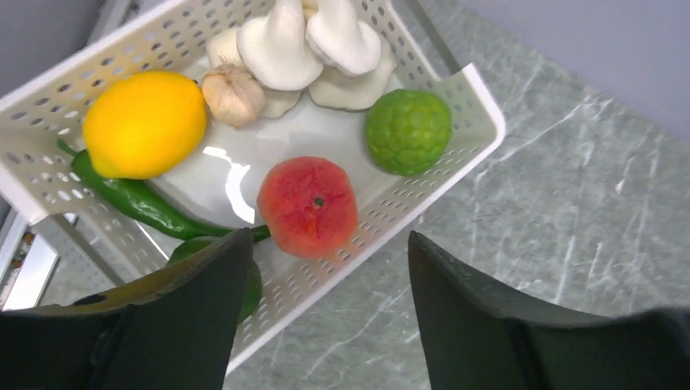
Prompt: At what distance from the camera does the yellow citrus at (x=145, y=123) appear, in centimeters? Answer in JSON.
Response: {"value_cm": 23.0}

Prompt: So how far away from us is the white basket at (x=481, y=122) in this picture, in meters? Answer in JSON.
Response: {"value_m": 0.280}

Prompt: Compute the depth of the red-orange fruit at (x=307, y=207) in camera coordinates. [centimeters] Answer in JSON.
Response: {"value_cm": 24.5}

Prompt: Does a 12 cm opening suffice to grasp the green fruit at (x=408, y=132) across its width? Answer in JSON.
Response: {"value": true}

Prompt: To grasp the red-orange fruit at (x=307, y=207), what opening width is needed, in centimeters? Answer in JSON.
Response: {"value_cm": 6.8}

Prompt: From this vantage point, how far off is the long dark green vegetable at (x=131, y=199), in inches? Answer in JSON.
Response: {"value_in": 10.2}

